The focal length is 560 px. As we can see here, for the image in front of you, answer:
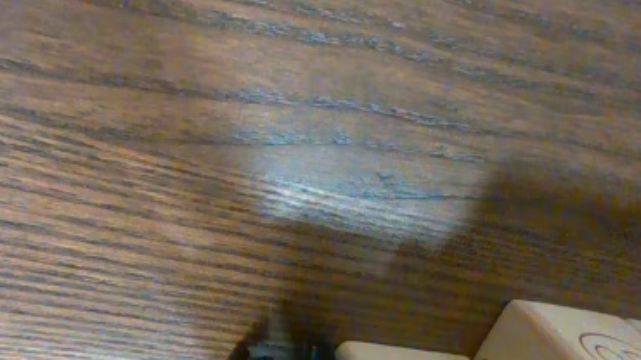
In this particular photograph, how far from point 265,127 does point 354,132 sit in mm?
14

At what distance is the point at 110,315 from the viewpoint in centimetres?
8.4

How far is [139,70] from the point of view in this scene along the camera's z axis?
7.0cm

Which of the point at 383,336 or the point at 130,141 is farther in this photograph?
the point at 383,336

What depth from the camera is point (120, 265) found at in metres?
0.08

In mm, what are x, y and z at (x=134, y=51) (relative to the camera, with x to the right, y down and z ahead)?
(-24, -16, 69)

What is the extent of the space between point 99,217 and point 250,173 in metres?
0.02

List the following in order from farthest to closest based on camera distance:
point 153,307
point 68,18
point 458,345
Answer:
point 458,345
point 153,307
point 68,18

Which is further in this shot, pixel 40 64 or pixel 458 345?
pixel 458 345

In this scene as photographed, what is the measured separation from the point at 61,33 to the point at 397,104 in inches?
1.86

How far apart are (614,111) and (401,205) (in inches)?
1.56

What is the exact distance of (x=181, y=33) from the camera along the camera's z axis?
0.07m

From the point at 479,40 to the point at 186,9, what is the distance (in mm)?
43

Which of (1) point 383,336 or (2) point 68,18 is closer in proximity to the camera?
(2) point 68,18

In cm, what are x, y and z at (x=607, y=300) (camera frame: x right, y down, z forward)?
(5.7, 2.4, 11.9)

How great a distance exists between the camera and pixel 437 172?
0.09m

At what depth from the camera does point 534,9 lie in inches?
3.37

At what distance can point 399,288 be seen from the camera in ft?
0.33

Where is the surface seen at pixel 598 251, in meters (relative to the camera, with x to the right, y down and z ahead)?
(0.052, 0.014, 0.112)

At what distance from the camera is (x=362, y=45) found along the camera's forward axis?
0.08 meters

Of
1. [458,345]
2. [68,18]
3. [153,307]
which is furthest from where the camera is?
[458,345]

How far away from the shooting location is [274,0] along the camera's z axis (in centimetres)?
7.2
